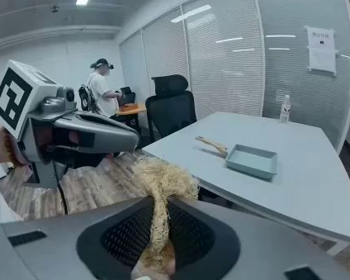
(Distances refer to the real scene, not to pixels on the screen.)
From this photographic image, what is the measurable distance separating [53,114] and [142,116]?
264.6 cm

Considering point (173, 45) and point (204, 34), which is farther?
point (173, 45)

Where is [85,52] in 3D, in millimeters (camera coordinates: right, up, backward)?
(-2026, 2038, -2095)

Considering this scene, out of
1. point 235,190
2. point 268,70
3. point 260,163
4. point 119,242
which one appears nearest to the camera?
point 119,242

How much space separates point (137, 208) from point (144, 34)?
109.82 inches

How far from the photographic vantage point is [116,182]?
4.424ft

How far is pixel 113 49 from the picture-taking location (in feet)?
8.24

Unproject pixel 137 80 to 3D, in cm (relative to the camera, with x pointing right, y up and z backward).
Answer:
(-81.6, 132.3, -252.7)

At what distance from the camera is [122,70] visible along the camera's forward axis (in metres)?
2.76

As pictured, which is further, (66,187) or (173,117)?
(66,187)

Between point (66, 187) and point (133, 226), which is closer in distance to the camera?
point (133, 226)

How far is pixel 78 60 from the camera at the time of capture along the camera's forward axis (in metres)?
2.04

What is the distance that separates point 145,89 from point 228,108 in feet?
5.63

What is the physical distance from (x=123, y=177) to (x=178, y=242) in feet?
5.00

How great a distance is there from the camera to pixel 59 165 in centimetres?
11.0

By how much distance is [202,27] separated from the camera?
4.254 feet

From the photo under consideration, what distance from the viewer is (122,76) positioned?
2849 millimetres

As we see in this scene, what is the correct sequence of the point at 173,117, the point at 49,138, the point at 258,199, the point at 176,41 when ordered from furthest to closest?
the point at 176,41
the point at 173,117
the point at 258,199
the point at 49,138

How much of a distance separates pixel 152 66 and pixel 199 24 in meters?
1.12

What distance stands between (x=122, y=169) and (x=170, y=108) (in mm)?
1137

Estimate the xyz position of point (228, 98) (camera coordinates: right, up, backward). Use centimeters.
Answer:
(68.8, 52.5, -151.2)

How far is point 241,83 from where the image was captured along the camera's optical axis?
1332 mm

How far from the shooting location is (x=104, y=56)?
2.42 meters
